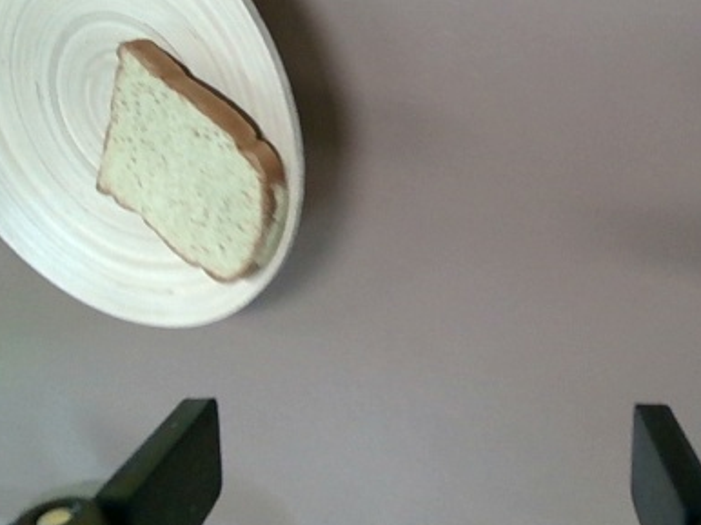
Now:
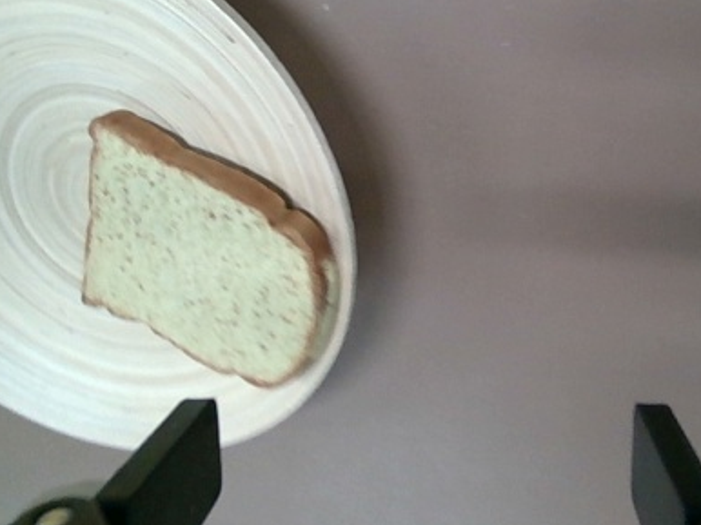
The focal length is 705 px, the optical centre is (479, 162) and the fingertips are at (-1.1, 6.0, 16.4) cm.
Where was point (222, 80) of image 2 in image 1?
[220, 27]
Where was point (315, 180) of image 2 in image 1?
[278, 118]
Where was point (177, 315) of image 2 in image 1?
[163, 211]
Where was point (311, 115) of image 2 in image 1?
[280, 66]
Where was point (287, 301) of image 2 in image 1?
[243, 213]
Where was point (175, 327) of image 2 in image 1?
[160, 221]
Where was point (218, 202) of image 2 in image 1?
[202, 124]
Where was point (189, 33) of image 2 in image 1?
out of view
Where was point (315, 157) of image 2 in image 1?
[279, 99]
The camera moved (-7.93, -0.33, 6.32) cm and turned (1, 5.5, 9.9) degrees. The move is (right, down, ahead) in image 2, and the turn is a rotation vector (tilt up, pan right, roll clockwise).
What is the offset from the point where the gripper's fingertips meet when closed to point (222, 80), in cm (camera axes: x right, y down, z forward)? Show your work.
Same point in image 1: (220, 27)
Lens distortion: small
Without the rotation = (220, 27) rotated by (-1, -5.5, -9.9) degrees = (122, 88)
Disparity in x = 122 - 222 = -100 px
Pixels from centre = 122 - 479 = -357 px
Depth = (focal length * move right - pixels from centre * move ahead) / disparity = (705 * (-7.93) - (-357) * 6.32) / (-100) = (-5590.65 - (-2256.24)) / (-100) = -3334.41 / (-100) = 33.3 cm
Right of the camera = (x - centre x) * depth / focal length = (222 - 479) * 33.3 / 705 = -12.1 cm
Down from the camera = (y - centre y) * depth / focal length = (80 - 162) * 33.3 / 705 = -3.9 cm
Offset = (right, down, depth) - fingertips = (-12.1, -3.9, 33.3) - (-1.1, 6.0, 16.4) = (-11.0, -9.9, 16.9) cm
Would the fingertips close on that exact spot? no
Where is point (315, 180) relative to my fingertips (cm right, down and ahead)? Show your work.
Same point in image 1: (278, 118)
Lens distortion: small
Without the rotation = (278, 118) rotated by (-1, -5.5, -9.9) degrees = (199, 171)
Disparity in x = 199 - 315 = -116 px
Pixels from centre = 199 - 479 = -280 px
Depth = (focal length * move right - pixels from centre * move ahead) / disparity = (705 * (-7.93) - (-280) * 6.32) / (-116) = (-5590.65 - (-1769.6)) / (-116) = -3821.05 / (-116) = 32.9 cm
Right of the camera = (x - centre x) * depth / focal length = (315 - 479) * 32.9 / 705 = -7.7 cm
Down from the camera = (y - centre y) * depth / focal length = (180 - 162) * 32.9 / 705 = 0.8 cm
Offset = (right, down, depth) - fingertips = (-7.7, 0.8, 32.9) - (-1.1, 6.0, 16.4) = (-6.6, -5.2, 16.5) cm
Would the fingertips close on that exact spot? no
